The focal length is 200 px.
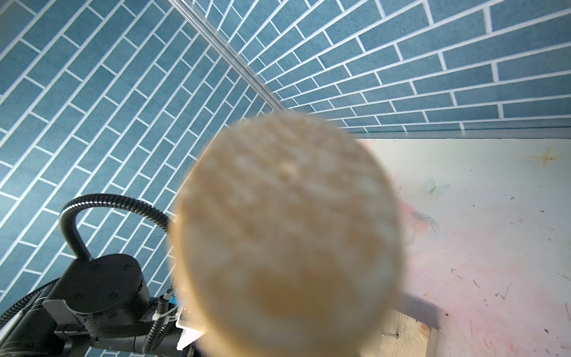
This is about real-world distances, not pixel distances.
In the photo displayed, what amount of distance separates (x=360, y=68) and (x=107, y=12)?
689 mm

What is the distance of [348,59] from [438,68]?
0.595ft

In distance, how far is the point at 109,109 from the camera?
1.882 feet

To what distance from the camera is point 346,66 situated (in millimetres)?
482

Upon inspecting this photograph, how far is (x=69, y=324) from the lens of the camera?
0.207 m

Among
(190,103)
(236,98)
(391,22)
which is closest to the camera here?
(391,22)

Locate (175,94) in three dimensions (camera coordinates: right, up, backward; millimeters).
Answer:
(-367, 274, -650)

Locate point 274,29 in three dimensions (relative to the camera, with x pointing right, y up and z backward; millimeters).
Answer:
(-34, 370, -510)

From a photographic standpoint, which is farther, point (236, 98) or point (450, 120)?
point (236, 98)

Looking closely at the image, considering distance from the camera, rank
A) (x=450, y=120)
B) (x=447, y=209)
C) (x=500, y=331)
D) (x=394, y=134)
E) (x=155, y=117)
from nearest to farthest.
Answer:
(x=500, y=331), (x=447, y=209), (x=450, y=120), (x=394, y=134), (x=155, y=117)

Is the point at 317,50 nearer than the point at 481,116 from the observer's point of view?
No

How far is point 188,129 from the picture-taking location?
2.250 feet

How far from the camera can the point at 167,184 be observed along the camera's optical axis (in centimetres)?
67.9

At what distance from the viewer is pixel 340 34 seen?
42.3cm

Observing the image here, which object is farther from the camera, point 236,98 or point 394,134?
point 236,98

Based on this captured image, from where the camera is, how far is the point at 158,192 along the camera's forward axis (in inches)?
26.32

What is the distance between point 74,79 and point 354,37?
71.3cm

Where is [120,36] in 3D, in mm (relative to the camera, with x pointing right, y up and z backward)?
(-472, 389, -562)

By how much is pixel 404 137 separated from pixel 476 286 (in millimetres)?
347

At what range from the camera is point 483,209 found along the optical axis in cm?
33.7

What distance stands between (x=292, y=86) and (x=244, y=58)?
20.2 cm

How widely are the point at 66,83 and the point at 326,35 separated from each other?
674mm

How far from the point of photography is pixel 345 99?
1.892 feet
